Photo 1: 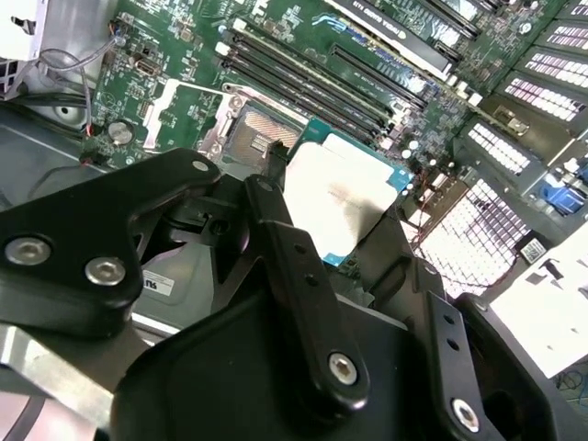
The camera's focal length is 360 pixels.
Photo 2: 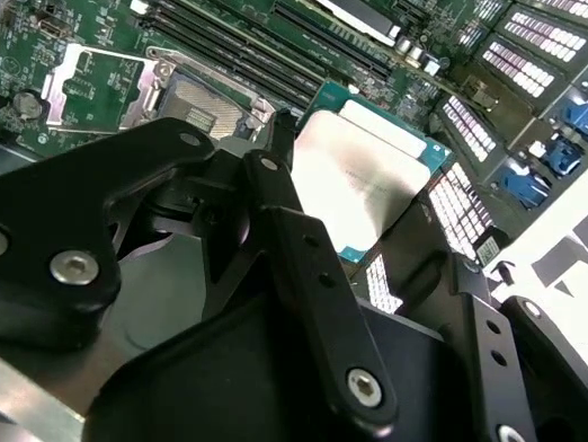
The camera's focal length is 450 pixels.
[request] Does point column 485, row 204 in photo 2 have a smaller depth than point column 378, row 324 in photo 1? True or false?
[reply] false
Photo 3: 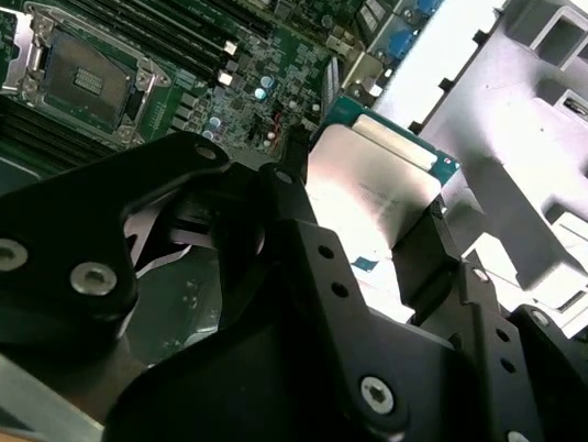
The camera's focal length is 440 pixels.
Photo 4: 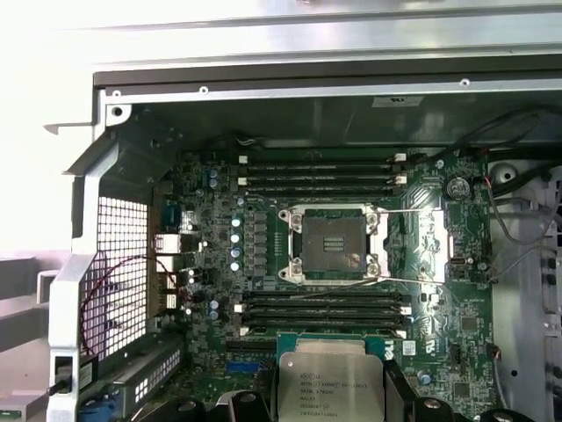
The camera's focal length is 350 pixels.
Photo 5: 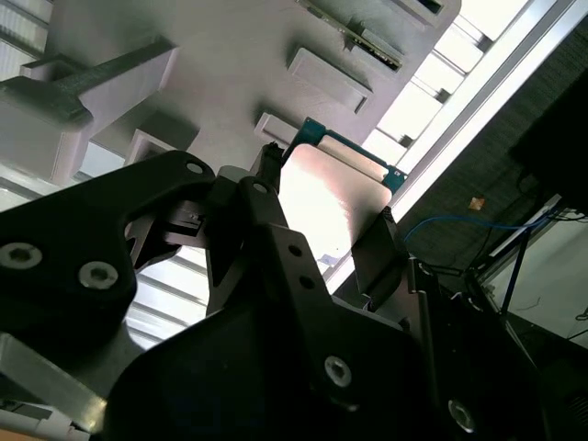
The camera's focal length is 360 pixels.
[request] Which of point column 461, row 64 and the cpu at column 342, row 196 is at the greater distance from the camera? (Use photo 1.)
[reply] point column 461, row 64
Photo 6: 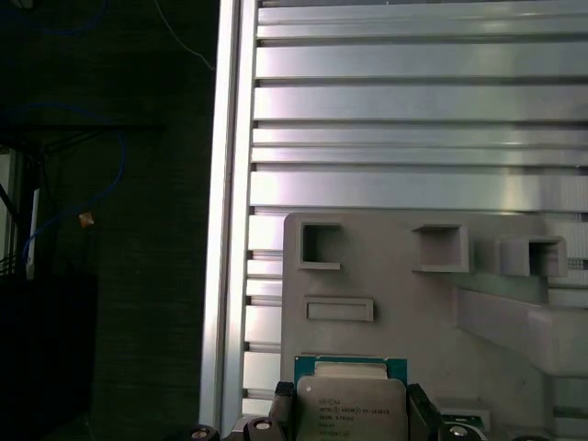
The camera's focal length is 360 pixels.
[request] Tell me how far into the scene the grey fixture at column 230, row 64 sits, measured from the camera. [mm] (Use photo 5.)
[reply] 239 millimeters
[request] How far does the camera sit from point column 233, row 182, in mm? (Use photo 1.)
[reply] 118 millimeters
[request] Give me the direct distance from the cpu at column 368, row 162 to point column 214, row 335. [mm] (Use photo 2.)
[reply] 89 millimeters
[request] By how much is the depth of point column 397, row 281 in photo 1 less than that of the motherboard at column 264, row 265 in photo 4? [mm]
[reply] 202 millimeters
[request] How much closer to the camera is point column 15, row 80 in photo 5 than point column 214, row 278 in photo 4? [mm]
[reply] 210 millimeters
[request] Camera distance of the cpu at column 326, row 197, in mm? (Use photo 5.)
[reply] 148 millimeters
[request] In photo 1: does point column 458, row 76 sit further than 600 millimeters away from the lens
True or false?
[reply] false
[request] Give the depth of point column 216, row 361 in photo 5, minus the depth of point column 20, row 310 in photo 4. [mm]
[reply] -295 millimeters
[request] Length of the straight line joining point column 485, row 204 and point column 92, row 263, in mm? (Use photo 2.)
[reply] 225 millimeters
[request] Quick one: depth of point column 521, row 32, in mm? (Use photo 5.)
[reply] 231 millimeters
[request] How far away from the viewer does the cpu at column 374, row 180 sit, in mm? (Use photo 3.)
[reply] 142 millimeters
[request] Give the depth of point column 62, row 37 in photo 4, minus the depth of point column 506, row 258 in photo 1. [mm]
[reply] 143 millimeters
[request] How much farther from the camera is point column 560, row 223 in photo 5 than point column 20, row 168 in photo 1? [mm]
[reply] 813 millimeters
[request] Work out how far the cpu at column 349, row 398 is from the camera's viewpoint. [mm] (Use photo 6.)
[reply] 125 millimeters
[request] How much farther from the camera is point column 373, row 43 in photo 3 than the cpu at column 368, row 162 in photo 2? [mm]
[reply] 49 millimeters
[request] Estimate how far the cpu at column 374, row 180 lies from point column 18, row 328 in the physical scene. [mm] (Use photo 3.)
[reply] 106 millimeters
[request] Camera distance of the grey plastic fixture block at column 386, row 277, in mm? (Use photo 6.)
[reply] 304 millimeters
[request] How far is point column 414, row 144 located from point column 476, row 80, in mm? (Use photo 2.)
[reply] 146 millimeters
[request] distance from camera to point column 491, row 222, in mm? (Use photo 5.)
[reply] 1206 millimeters
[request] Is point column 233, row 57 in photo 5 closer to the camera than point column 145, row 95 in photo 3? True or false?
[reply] true
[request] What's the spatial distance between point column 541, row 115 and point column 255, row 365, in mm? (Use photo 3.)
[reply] 338 millimeters
